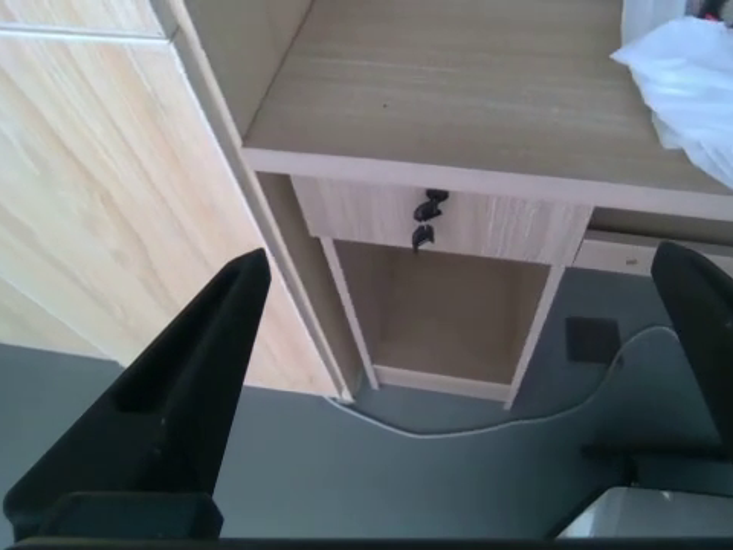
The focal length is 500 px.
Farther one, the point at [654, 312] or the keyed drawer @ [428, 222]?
point at [654, 312]

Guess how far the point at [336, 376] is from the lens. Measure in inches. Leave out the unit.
34.9

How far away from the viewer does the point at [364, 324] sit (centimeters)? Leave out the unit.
81.5

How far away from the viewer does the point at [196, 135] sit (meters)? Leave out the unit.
0.425

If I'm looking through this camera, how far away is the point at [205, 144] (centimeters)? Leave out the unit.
43.1

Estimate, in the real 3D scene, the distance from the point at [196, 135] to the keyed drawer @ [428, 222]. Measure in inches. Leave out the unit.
8.7

